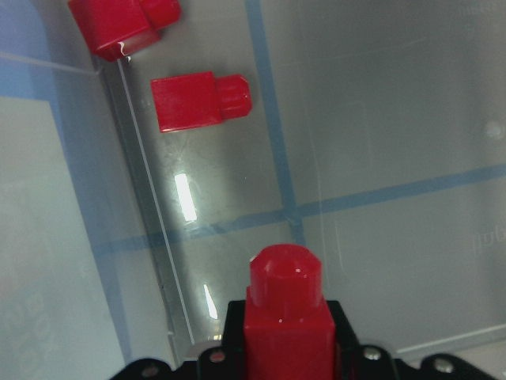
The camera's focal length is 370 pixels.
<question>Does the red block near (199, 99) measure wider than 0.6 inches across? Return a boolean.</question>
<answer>True</answer>
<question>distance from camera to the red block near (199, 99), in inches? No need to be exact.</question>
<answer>~9 inches.</answer>
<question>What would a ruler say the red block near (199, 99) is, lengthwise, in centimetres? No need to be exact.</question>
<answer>~6 centimetres.</answer>
